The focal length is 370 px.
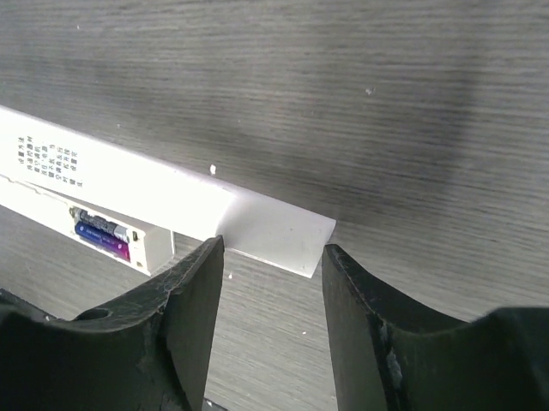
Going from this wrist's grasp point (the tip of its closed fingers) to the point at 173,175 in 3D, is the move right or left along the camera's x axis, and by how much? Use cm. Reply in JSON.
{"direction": "left", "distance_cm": 3.7}

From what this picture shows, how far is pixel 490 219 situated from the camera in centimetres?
12.6

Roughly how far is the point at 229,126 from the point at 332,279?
8.4cm

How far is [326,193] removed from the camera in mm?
153

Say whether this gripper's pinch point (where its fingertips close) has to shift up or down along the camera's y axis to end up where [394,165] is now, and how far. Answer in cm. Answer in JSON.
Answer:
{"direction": "up", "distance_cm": 3.2}

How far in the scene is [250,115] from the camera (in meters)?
0.154

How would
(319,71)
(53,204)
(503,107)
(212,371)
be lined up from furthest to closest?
(212,371) → (53,204) → (319,71) → (503,107)

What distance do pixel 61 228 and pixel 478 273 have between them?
0.737ft

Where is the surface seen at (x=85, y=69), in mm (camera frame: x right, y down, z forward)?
(-97, -70, 190)

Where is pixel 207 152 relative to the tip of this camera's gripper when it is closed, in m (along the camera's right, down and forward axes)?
(-0.030, -0.042, 0.025)

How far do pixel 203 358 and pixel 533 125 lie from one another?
12.1 cm

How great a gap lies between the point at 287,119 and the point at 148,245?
10.2 centimetres

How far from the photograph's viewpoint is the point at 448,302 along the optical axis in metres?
0.147

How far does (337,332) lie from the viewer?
0.104 m

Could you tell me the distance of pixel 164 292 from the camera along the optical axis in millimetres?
89

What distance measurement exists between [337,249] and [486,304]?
0.210 feet

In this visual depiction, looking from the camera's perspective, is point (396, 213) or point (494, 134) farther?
point (396, 213)

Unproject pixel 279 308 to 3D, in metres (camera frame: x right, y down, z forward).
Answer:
(0.003, 0.055, 0.196)

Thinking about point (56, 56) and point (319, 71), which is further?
point (56, 56)

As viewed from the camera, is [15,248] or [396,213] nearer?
[396,213]

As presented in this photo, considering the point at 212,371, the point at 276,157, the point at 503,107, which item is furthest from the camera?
the point at 212,371

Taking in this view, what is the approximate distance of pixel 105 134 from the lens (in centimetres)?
20.3

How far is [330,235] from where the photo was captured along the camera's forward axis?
14.7 cm

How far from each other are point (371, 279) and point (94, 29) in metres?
0.170

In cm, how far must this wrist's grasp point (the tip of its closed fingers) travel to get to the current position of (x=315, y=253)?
1.8

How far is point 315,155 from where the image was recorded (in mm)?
148

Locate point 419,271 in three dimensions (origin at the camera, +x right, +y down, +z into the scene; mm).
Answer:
(58, 27, 147)
